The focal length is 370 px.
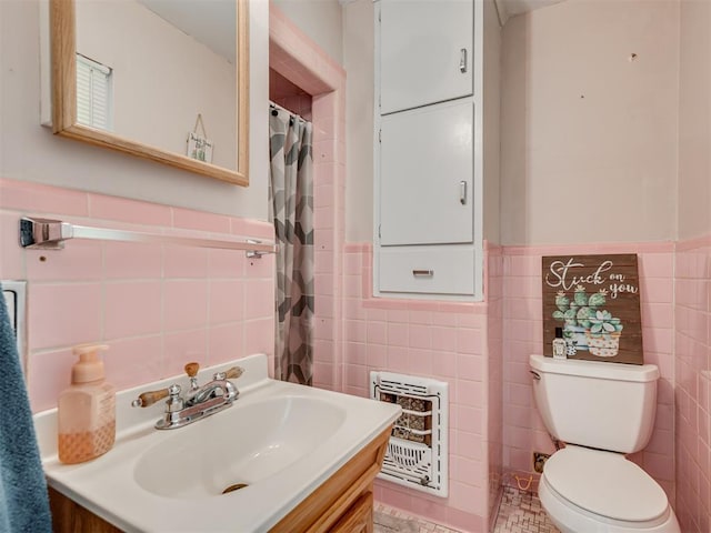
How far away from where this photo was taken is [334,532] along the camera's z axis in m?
0.74

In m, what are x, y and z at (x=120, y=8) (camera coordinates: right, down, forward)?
(-0.49, -0.54, 0.78)

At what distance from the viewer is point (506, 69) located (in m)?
1.88

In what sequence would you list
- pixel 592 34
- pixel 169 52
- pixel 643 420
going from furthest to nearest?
pixel 592 34 → pixel 643 420 → pixel 169 52

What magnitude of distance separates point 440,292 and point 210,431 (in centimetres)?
105

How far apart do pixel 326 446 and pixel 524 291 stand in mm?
1447

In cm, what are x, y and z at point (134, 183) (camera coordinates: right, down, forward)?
(-47, -18, 80)

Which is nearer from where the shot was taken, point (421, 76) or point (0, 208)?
point (0, 208)

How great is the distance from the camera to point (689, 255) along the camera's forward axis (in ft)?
4.51

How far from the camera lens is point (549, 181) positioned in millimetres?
1787

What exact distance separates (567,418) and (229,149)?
5.36ft

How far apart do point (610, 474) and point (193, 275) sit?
1481mm

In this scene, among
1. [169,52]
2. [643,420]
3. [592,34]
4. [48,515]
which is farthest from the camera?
[592,34]

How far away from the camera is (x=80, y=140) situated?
0.69m

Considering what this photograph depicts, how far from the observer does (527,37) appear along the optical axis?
184cm

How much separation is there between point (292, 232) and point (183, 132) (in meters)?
0.90

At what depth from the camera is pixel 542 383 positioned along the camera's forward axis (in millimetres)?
1608

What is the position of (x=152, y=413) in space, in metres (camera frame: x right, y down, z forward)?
(-0.44, 0.32, 0.81)

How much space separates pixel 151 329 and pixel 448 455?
1.29m

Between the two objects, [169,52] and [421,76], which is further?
[421,76]

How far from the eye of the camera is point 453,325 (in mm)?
1555

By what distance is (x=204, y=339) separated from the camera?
0.95 m

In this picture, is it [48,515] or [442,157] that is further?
[442,157]
